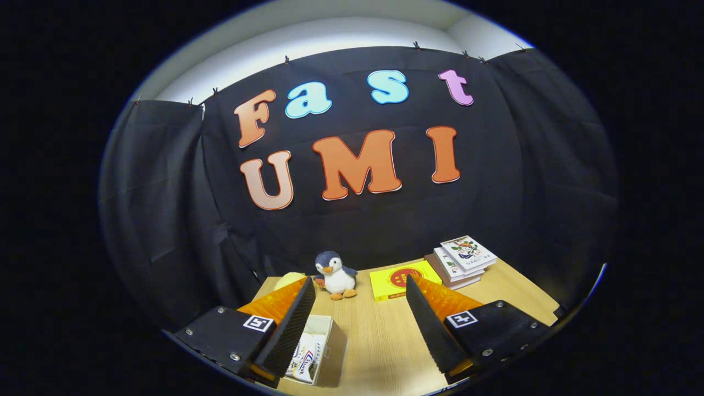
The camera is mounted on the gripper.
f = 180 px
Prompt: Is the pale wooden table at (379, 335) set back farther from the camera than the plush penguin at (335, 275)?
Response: No.

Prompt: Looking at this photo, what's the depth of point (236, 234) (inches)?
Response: 34.9 in.

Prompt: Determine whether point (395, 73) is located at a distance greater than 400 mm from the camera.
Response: Yes.

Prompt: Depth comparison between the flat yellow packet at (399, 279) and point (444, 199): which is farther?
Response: Point (444, 199).

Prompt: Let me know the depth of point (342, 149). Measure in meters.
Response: 0.759 m.

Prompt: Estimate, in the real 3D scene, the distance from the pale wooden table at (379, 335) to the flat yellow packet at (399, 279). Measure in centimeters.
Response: 27.7 cm.

